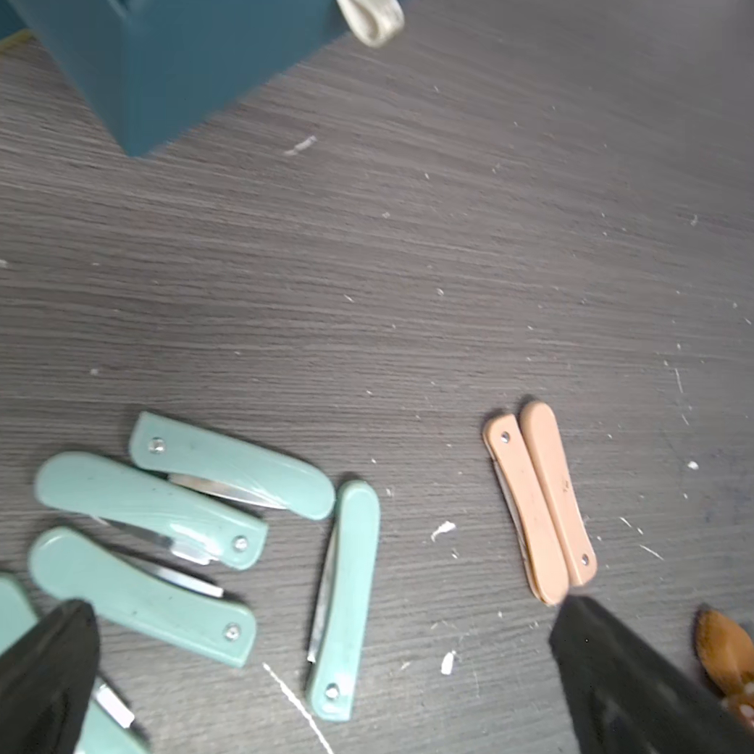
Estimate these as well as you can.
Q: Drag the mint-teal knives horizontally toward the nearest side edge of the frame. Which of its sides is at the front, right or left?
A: left
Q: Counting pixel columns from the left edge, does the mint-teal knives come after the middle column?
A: no
